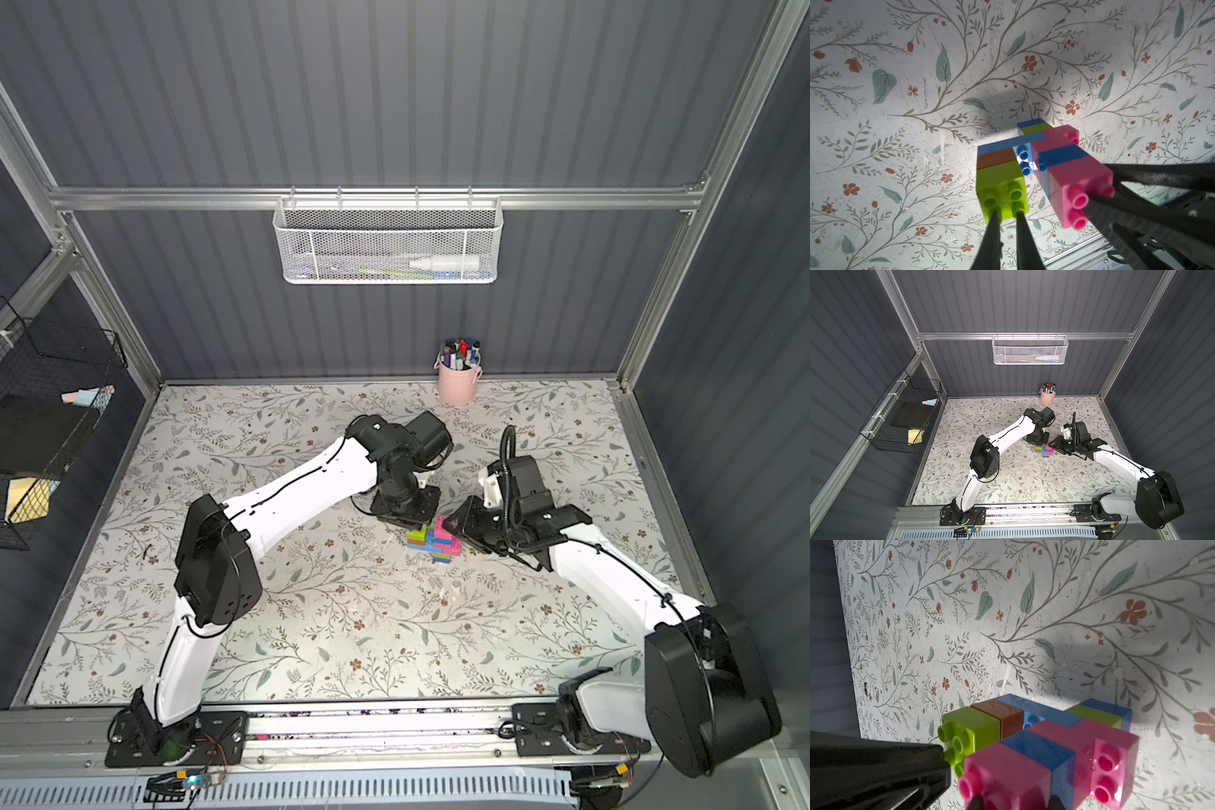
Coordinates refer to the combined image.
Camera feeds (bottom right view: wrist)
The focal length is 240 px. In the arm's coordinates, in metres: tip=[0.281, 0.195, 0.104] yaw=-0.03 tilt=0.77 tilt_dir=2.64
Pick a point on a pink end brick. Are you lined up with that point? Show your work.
Pink end brick: at (1005, 769)
Where the gripper would land if lowered vertically: (1021, 808)
Offset right in the picture ~ -0.005 m
Offset up in the picture ~ 0.015 m
Picture right, in the arm's axes = (cos(yaw), sin(yaw)) = (cos(-0.03), sin(-0.03)) = (1.000, -0.030)
Picture up, in the arm's axes = (-sin(yaw), cos(yaw)) = (0.030, 1.000)
Move = offset right * picture right + offset up * picture up = -0.005 * (1.000, -0.030) + 0.015 * (0.030, 1.000) = (-0.005, 0.015) m
Target = tip + move = (0.281, 0.195) + (-0.005, 0.015) = (0.276, 0.210) m
Length of the move = sqrt((-0.005)**2 + 0.015**2) = 0.016 m
Lined up (within 0.02 m)? 0.016 < 0.02, so yes
